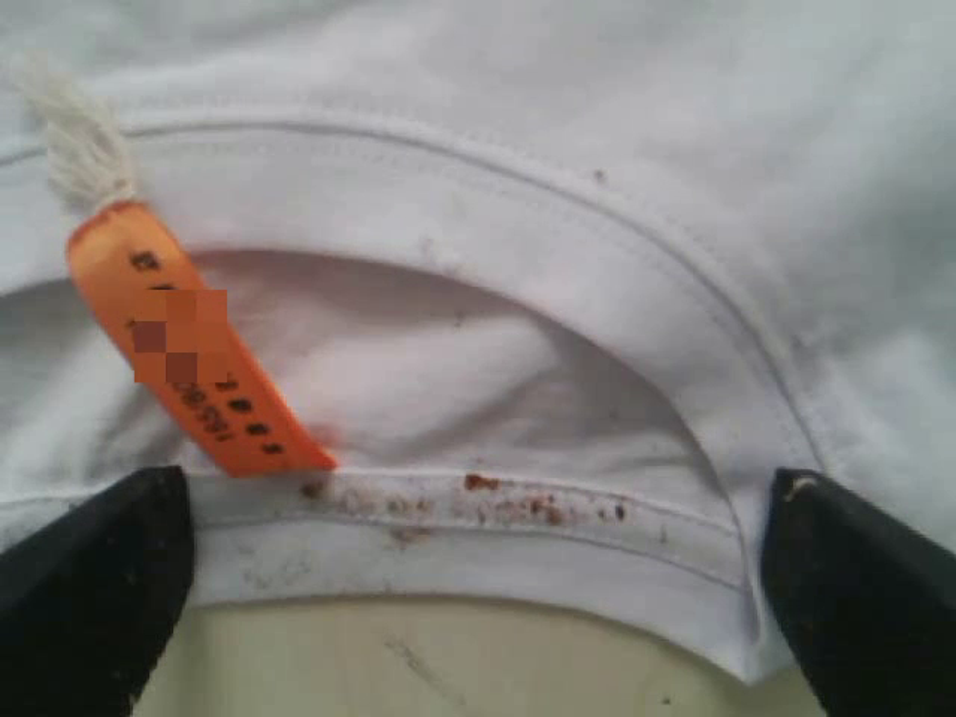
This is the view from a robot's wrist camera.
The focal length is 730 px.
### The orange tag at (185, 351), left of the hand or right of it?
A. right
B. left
B. left

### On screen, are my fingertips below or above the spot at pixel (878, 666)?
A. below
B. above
B. above

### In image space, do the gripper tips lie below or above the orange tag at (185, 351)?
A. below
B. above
A. below

